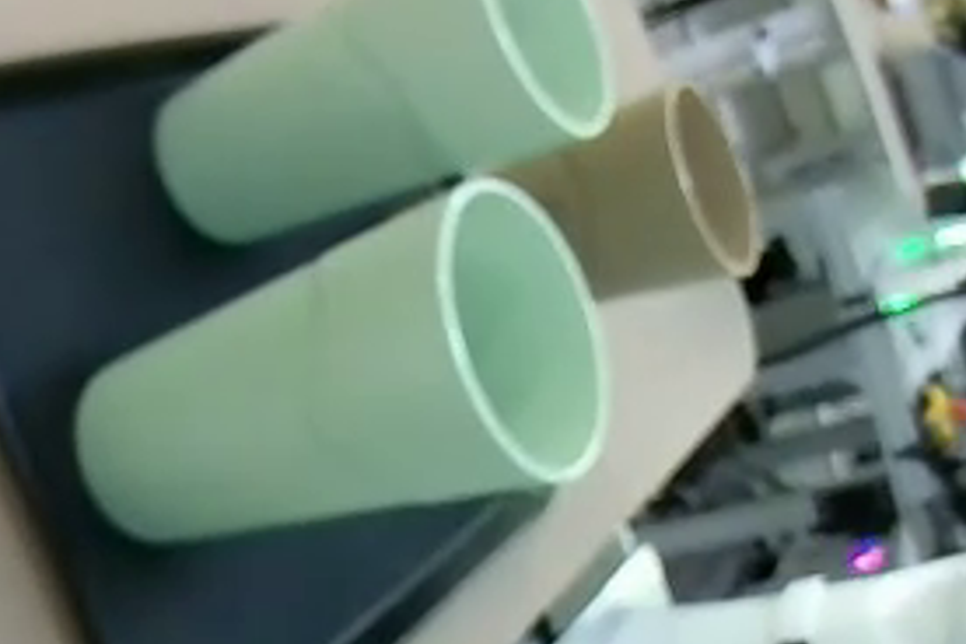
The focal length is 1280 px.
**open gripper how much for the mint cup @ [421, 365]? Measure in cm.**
7.3

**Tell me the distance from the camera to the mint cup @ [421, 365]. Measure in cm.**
32.1

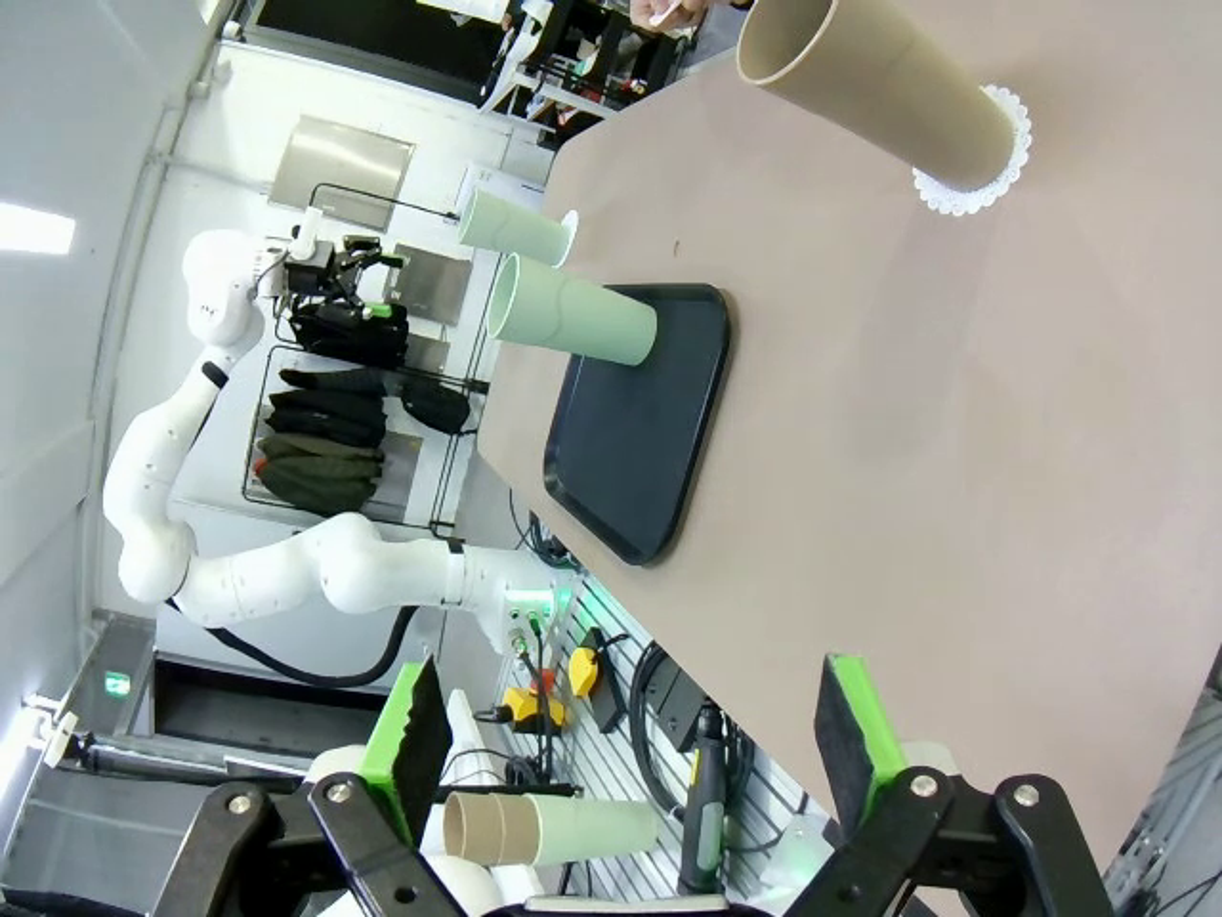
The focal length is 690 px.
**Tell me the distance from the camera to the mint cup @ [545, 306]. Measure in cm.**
63.0

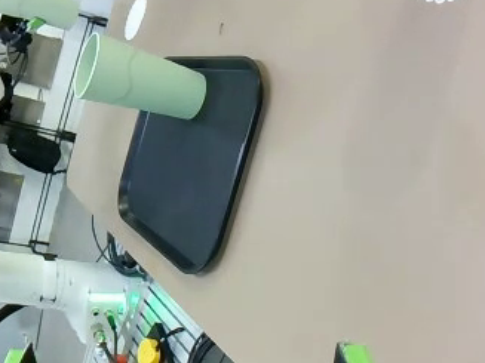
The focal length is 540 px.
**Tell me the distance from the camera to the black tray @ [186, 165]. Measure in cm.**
71.2

